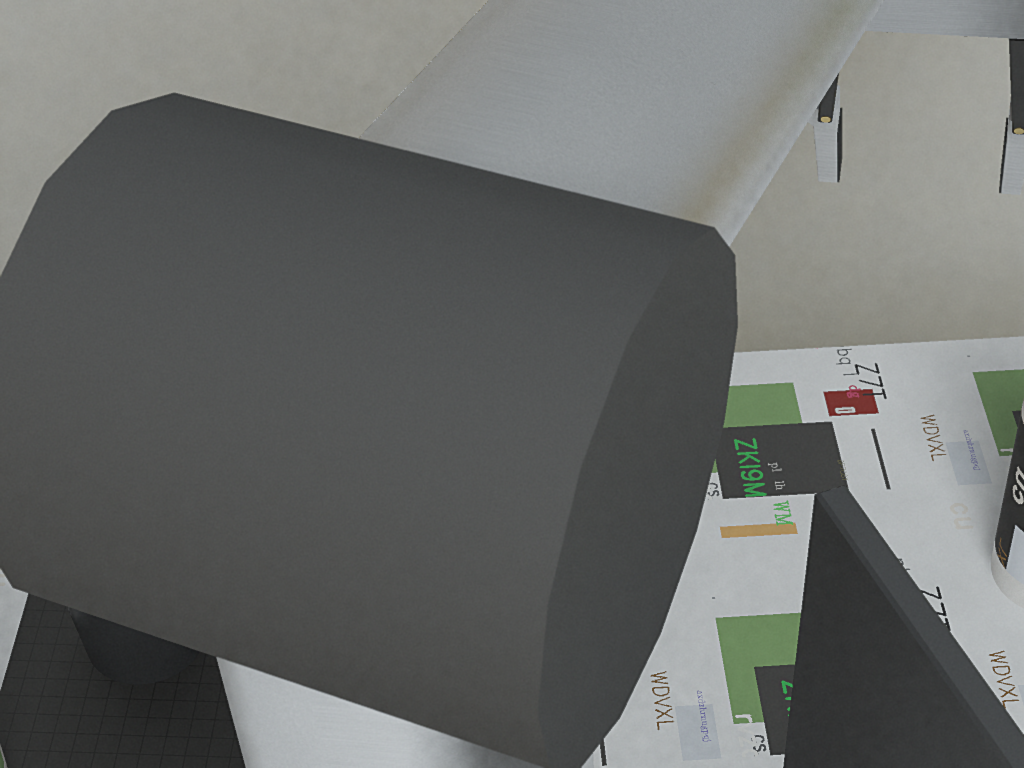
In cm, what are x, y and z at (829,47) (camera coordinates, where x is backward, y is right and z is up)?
(-55.0, 8.2, 8.7)

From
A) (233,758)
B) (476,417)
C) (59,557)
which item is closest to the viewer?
(476,417)

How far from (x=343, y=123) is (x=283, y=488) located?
1.031 metres

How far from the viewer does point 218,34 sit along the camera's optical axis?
133.8 centimetres

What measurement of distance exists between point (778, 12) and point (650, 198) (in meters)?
0.091

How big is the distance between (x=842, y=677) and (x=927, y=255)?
1031mm

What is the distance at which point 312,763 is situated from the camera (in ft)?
1.503

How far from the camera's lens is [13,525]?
0.410 m

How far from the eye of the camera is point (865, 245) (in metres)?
1.491

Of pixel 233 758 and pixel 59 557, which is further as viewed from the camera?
pixel 233 758

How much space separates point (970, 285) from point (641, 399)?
1.176 meters

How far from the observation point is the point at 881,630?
1.562 ft

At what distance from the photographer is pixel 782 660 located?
95.2 cm

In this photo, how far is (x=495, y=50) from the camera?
18.54 inches

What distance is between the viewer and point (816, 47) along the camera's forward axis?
540 mm

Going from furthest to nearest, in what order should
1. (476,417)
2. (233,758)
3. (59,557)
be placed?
1. (233,758)
2. (59,557)
3. (476,417)

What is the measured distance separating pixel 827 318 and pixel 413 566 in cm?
119.1

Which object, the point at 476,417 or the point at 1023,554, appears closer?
the point at 476,417

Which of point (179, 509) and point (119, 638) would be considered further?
point (119, 638)

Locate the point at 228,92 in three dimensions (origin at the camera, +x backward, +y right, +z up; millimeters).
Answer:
(-1369, -183, 188)

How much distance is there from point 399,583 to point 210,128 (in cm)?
10.4

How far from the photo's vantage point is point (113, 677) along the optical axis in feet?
3.106

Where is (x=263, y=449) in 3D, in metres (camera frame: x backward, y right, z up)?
(-0.382, -0.045, -0.012)
